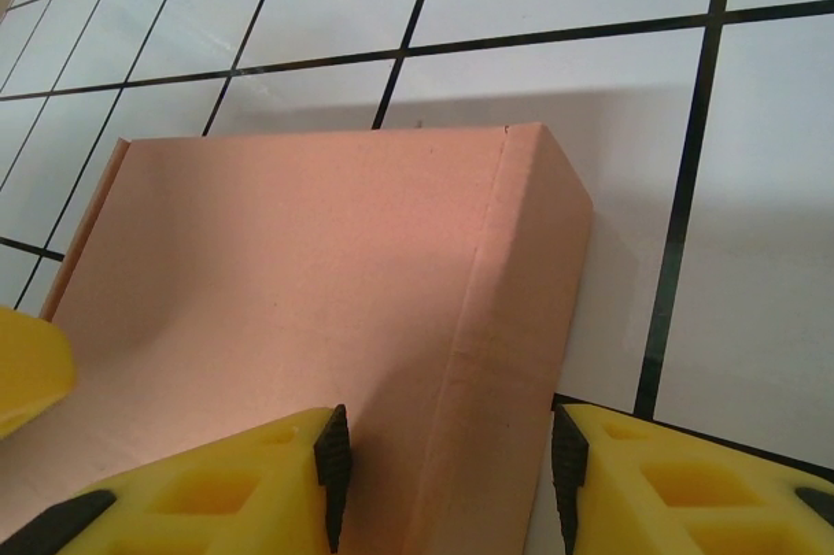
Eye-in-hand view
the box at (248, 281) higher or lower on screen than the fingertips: Higher
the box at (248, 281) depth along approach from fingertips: 3.8cm
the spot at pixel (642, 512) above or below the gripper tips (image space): Below
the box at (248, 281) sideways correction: Left 4.6cm
